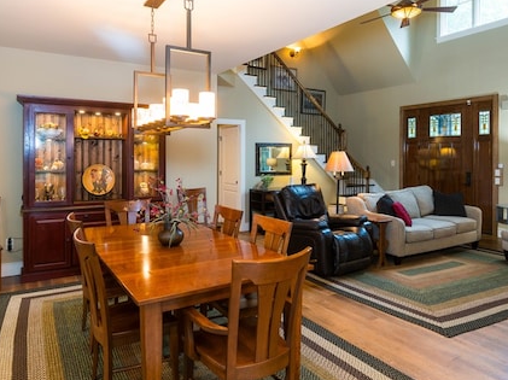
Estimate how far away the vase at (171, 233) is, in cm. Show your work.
Endpoints: (158, 234), (184, 234)
True size ≈ 18.2 cm
Size in pixels = 184 - 158 = 26 px
Focal length ≈ 370 px
Depth = focal length * true size / size in pixels = 370 * 18.2 / 26 = 259.0 cm
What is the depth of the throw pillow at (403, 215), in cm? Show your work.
Endpoints: (393, 202), (411, 226)
True size ≈ 39.6 cm
Size in pixels = sqrt((411 - 393)^2 + (226 - 202)^2) = 30 px
Depth = focal length * true size / size in pixels = 370 * 39.6 / 30 = 488.4 cm
